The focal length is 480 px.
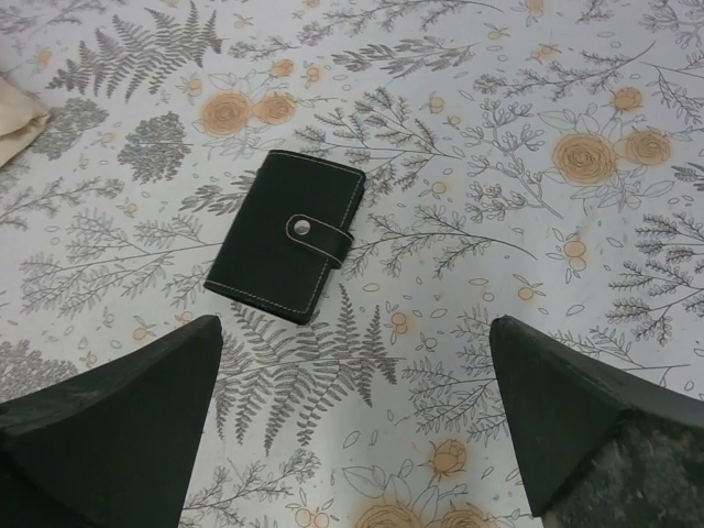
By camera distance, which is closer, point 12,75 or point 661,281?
point 661,281

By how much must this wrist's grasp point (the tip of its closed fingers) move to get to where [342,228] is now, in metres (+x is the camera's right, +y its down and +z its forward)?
(-0.007, -0.042, 0.150)

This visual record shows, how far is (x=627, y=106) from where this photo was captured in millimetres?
318

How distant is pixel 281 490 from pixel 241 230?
0.159 meters

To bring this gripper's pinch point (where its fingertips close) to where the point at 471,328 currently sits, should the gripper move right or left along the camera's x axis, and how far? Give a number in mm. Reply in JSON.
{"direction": "right", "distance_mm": 71}

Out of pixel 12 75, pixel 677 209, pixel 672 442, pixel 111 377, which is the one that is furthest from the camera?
pixel 12 75

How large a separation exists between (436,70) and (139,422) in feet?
1.073

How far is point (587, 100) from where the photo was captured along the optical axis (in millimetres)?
324

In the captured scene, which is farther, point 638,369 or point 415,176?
point 415,176

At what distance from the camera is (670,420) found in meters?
0.069

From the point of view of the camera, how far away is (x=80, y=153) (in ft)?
1.232

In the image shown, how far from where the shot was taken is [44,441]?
0.220 feet

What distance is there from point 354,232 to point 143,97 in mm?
216

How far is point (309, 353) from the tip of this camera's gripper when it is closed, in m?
0.151

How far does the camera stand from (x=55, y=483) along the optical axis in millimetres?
70

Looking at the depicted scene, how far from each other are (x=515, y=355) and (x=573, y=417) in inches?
1.39

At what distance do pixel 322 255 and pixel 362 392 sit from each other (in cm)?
8.5

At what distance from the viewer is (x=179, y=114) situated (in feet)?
1.227

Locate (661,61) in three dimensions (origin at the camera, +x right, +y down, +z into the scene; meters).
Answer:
(0.215, -0.141, 0.326)

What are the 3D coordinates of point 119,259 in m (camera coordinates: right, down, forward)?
(-0.165, -0.003, 0.338)

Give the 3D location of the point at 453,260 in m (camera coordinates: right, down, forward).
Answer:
(0.064, -0.002, 0.300)

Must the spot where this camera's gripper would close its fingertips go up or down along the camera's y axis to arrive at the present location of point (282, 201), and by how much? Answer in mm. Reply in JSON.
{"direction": "up", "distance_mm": 60}

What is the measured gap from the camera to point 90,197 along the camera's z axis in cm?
36.0

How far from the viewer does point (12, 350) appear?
32.6 cm

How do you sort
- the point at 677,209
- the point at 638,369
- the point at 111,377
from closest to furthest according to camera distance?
the point at 111,377
the point at 638,369
the point at 677,209

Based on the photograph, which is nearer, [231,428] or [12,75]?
[231,428]

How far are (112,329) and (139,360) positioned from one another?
0.801 feet
